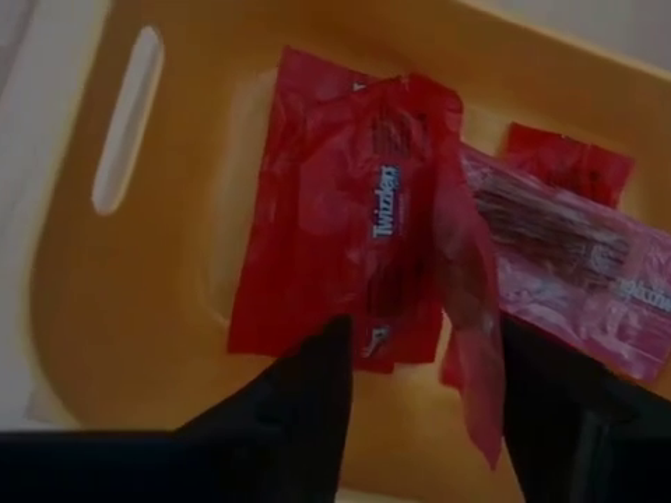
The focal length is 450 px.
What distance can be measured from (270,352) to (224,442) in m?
0.124

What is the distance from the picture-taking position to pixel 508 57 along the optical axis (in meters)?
0.150

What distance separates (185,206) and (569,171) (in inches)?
5.96

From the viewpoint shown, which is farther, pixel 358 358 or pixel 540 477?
pixel 358 358

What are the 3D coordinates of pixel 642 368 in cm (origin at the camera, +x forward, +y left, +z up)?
(15.8, -11.4, -4.3)

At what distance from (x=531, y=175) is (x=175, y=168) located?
0.436 ft

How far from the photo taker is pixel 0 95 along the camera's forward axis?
17.2cm

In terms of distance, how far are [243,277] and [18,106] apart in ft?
0.339

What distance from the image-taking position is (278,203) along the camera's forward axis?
16.2 centimetres

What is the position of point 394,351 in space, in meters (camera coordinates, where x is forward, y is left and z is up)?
(0.169, -0.023, -0.038)

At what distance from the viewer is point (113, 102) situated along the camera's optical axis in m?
0.109

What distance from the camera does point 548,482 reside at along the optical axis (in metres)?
0.072

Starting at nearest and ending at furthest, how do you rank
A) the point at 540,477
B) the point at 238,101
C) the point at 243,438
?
the point at 243,438 → the point at 540,477 → the point at 238,101

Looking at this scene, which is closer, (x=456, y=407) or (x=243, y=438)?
(x=243, y=438)

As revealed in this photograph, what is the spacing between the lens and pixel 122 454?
0.036 m

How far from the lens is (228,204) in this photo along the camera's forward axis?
6.83 inches

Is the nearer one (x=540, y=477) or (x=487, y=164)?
(x=540, y=477)

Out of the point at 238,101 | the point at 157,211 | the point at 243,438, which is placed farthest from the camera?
the point at 238,101

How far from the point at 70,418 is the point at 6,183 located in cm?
11.5

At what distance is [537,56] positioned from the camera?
0.146 metres

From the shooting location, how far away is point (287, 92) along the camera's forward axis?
0.166 meters

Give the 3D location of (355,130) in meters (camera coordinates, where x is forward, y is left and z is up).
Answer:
(0.159, -0.007, 0.042)

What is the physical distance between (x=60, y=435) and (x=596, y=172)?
0.201m
